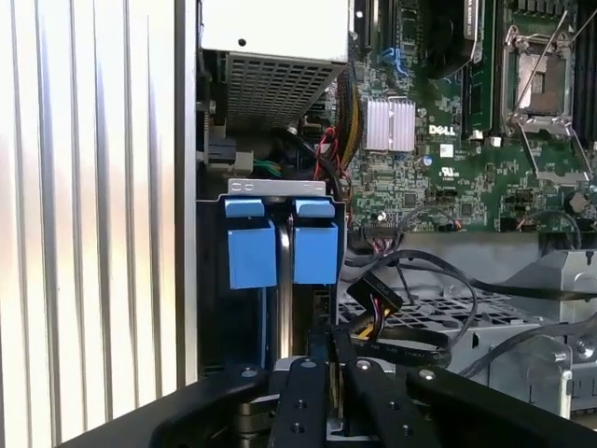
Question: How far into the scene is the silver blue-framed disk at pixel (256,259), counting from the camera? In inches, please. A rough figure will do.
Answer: 6 inches.

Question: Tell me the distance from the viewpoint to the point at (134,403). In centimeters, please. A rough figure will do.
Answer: It's 30 centimeters away.

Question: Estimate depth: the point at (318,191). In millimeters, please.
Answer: Roughly 170 millimeters.

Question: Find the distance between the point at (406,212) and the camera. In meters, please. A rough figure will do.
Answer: Estimated at 0.33 meters.

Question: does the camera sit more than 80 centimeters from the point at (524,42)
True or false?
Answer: False.

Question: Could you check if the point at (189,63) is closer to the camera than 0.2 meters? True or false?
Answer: True.

